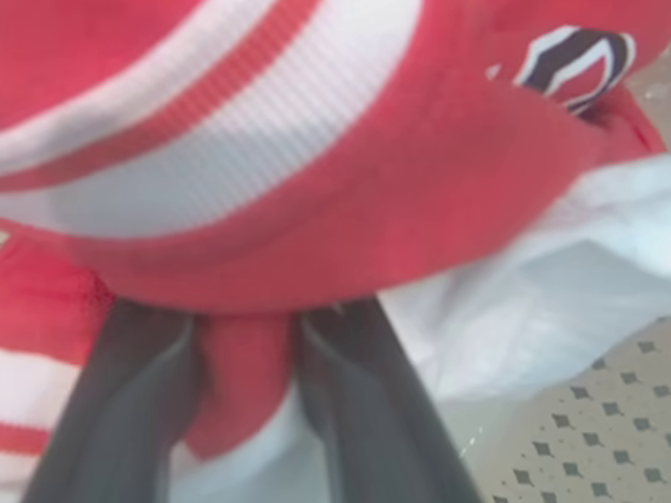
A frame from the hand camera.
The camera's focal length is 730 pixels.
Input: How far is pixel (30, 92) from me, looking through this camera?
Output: 5.9 centimetres
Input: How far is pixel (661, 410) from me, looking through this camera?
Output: 24.0 centimetres
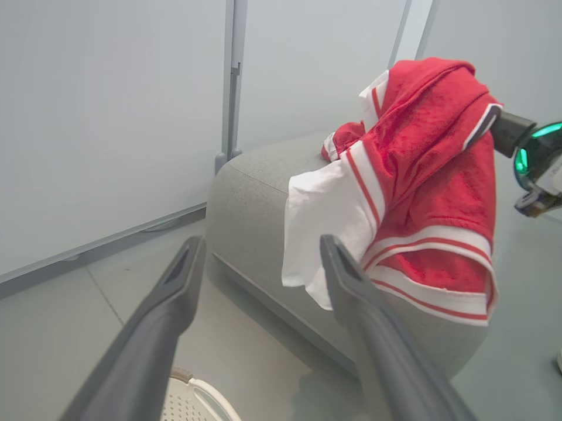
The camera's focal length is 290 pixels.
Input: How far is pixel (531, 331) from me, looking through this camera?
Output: 74.1 centimetres
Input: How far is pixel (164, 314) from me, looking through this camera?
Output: 7.3 centimetres
